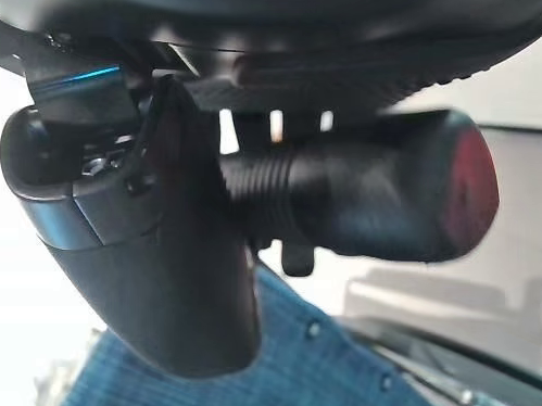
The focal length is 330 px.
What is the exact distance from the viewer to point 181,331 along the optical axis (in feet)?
0.25

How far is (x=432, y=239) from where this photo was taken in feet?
0.24

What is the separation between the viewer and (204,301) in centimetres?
7.5

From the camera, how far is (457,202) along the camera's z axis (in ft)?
0.24

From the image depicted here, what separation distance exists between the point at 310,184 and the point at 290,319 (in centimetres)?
14.6

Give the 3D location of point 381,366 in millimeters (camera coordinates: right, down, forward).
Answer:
(87, 129, 257)

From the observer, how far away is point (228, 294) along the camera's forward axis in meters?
0.08

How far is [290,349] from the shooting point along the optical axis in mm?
206

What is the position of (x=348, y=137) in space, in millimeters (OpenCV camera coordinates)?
(20, -17, 87)

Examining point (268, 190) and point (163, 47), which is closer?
point (163, 47)

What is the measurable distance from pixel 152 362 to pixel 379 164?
7.3 cm

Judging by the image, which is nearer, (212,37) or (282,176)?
(212,37)

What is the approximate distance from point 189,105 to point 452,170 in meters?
0.06

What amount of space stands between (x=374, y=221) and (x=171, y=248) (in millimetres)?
47

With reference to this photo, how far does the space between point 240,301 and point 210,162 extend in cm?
3.7

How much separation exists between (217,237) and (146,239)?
0.02 metres

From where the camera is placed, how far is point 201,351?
8.0cm

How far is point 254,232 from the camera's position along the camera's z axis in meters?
0.10

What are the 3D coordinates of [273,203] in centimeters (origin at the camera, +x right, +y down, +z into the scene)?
(0.1, 0.0, 9.2)

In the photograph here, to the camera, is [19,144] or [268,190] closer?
[19,144]

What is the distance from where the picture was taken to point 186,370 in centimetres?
8.1
